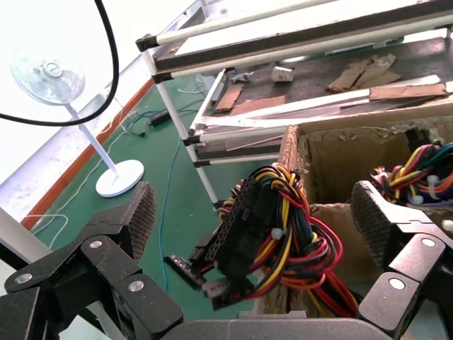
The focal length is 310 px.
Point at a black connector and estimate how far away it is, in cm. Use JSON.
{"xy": [226, 290], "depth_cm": 14.8}
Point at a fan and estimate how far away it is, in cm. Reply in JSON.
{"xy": [49, 77], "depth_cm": 156.5}
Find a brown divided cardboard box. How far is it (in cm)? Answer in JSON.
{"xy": [334, 148], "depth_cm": 26.5}
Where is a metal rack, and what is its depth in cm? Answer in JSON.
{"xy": [211, 59], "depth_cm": 95.2}
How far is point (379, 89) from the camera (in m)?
1.22
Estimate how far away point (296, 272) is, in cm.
15.6
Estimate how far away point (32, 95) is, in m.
1.52
